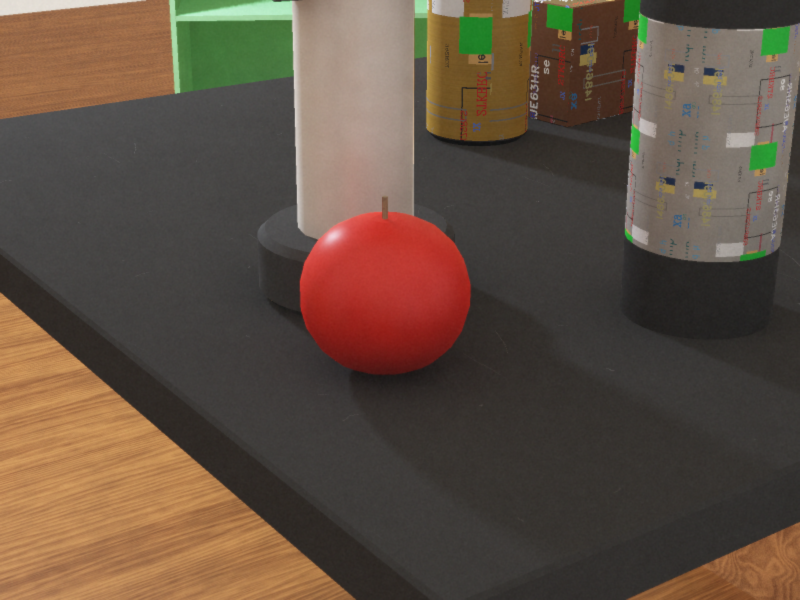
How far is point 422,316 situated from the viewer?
59.4cm

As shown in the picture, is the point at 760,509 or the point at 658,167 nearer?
the point at 760,509

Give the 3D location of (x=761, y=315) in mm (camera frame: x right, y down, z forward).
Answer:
(177, 8, 675)

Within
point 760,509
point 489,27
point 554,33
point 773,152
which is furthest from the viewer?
point 554,33

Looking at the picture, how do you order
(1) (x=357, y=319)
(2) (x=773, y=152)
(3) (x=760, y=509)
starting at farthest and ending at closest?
(2) (x=773, y=152), (1) (x=357, y=319), (3) (x=760, y=509)

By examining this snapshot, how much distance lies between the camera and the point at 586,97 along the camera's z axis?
104.0 cm

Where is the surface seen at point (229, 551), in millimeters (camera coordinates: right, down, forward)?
(-219, 322, 1771)

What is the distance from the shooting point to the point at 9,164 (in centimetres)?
94.2

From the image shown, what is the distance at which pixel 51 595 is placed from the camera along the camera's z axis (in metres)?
1.679

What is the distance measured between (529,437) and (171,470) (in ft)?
4.776

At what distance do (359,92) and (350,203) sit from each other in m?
0.056

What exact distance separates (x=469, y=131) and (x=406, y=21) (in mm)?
320

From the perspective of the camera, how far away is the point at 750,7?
1.998ft

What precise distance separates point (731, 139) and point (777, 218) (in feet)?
0.177

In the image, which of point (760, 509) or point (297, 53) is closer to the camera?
point (760, 509)

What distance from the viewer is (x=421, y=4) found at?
2244mm

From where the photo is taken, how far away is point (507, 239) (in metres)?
0.803

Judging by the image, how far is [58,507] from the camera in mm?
1871

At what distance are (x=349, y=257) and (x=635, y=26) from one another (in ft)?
1.755

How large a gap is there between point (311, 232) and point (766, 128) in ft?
0.745

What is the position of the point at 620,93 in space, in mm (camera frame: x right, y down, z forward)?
(170, -159, 1065)

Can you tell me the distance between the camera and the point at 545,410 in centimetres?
59.7
